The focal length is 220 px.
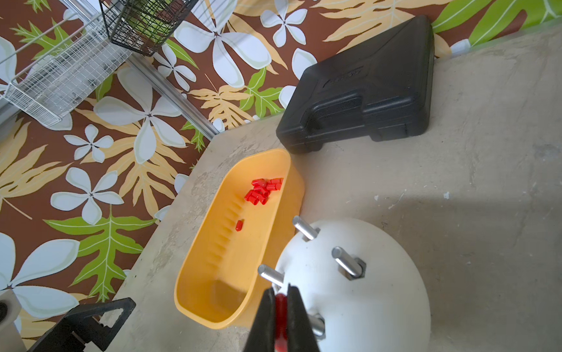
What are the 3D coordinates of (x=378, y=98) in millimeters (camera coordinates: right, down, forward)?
(125, -93, 281)

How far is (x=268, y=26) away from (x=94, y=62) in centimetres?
38.6

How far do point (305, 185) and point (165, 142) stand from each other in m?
0.578

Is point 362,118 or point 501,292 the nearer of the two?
point 501,292

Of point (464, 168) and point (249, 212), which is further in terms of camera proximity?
point (249, 212)

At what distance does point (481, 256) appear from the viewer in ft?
0.626

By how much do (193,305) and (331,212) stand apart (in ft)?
0.751

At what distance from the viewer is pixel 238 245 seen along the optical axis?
382 millimetres

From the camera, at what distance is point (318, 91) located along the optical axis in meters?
0.385

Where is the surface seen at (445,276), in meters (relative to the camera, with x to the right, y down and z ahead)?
(0.148, 0.084, 0.197)

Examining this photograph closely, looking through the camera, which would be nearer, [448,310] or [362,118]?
[448,310]

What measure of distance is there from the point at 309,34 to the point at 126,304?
51.4 cm

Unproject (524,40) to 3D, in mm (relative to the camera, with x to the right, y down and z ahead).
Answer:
(309, -160, 280)

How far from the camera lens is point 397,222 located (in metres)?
0.248

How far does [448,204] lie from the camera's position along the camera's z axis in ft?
0.749

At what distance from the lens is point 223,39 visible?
1.675ft

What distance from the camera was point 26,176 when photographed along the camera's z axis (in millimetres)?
497

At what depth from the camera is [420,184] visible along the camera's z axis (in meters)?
0.257

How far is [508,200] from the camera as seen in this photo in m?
0.201

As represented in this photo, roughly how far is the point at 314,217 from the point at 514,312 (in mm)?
203

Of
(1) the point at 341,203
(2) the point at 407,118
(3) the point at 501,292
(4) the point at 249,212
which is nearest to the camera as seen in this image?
(3) the point at 501,292

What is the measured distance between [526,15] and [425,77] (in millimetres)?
183

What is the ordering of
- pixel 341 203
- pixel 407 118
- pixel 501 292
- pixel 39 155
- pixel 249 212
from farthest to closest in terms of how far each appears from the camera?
pixel 39 155 → pixel 249 212 → pixel 341 203 → pixel 407 118 → pixel 501 292
